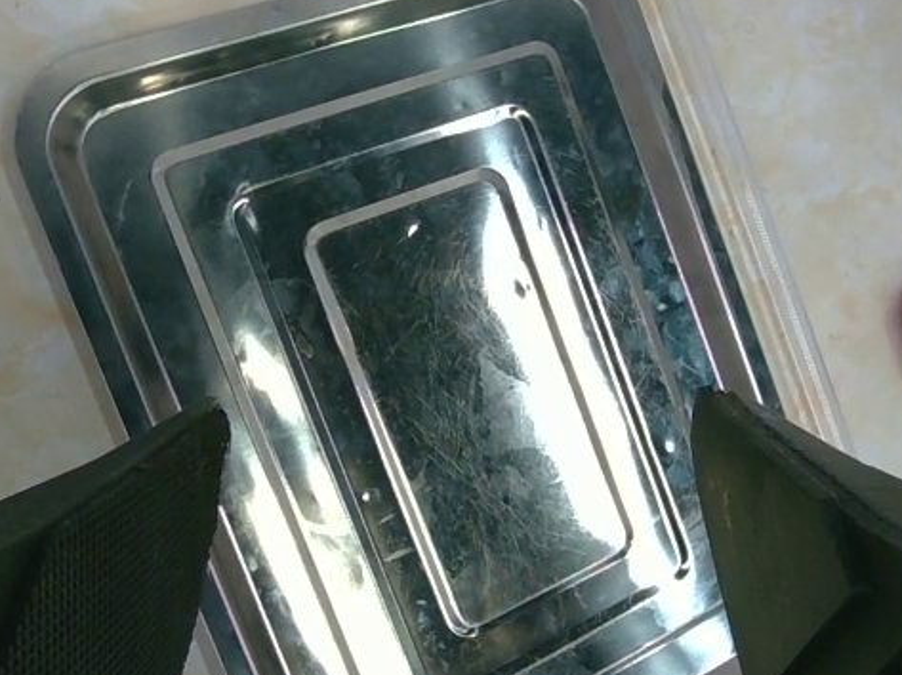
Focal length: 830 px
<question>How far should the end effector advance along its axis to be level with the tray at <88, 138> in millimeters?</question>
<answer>160 mm.</answer>
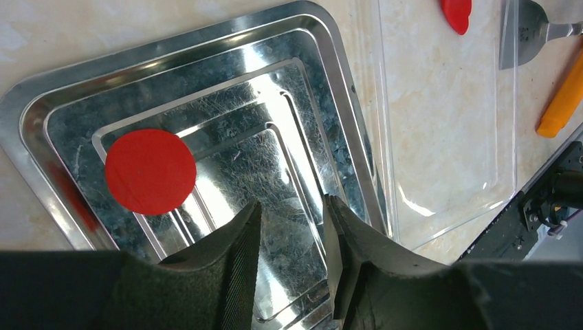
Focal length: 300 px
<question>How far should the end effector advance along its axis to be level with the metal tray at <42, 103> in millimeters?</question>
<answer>67 mm.</answer>
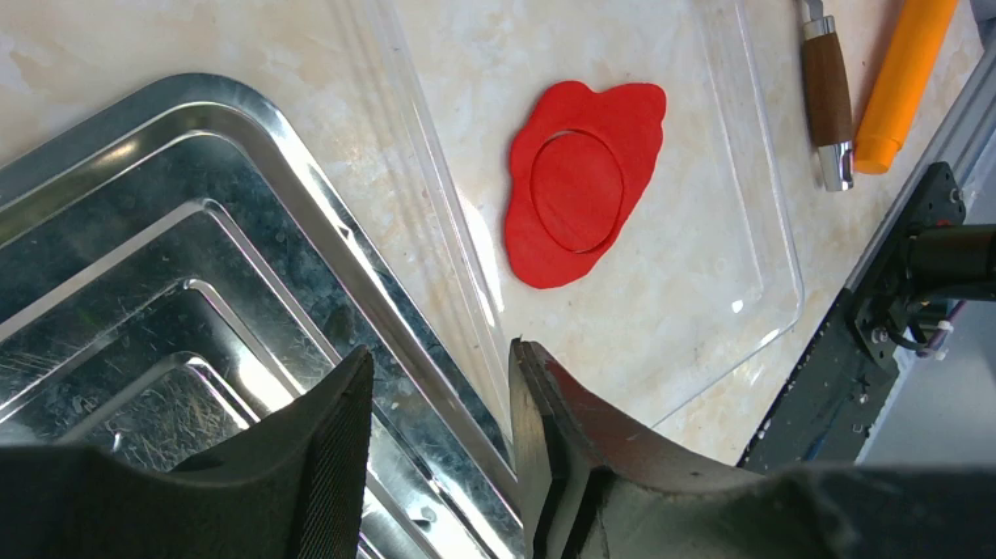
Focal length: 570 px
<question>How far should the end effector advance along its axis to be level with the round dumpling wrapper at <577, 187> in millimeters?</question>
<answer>160 mm.</answer>
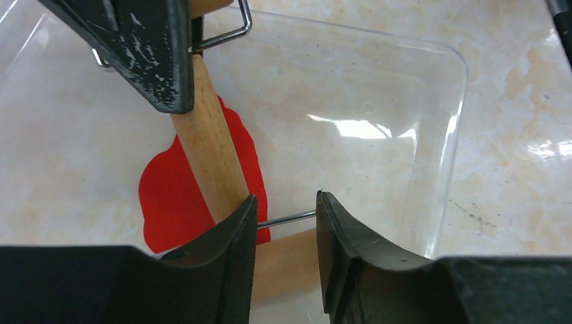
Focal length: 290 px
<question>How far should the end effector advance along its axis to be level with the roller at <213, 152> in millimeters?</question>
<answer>8 mm.</answer>
